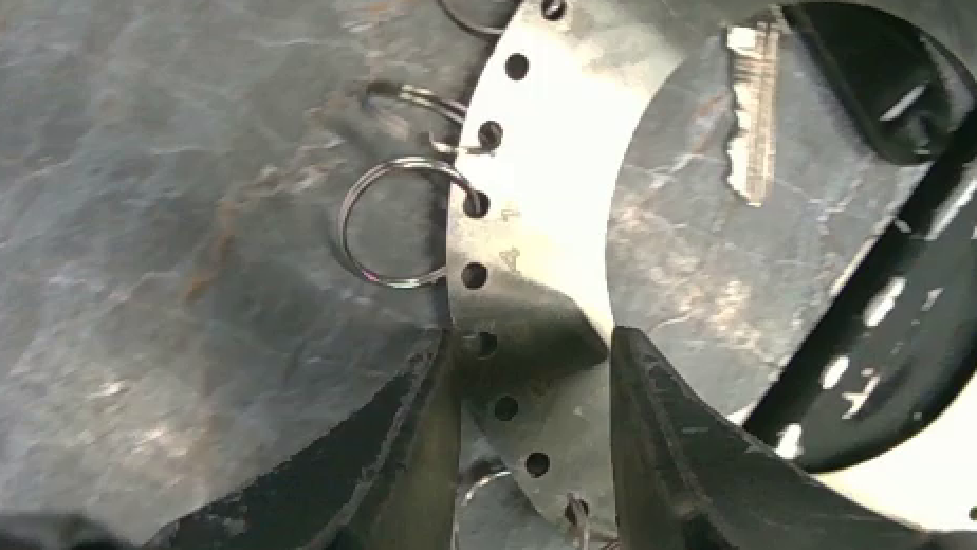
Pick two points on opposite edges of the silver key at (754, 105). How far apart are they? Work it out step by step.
Real size ~ 3.3 cm
Edges: (754, 20), (754, 206)
Size in pixels = 206 - 20 = 186 px
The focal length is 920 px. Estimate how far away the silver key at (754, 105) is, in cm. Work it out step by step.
Distance from the camera = focal length * real size / size in pixels = 920 * 3.3 / 186 = 16.3 cm
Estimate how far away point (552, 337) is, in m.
0.154
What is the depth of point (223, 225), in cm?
14.2
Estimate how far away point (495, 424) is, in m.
0.153
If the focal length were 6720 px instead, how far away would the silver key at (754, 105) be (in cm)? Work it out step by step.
Distance from the camera = focal length * real size / size in pixels = 6720 * 3.3 / 186 = 119.2 cm
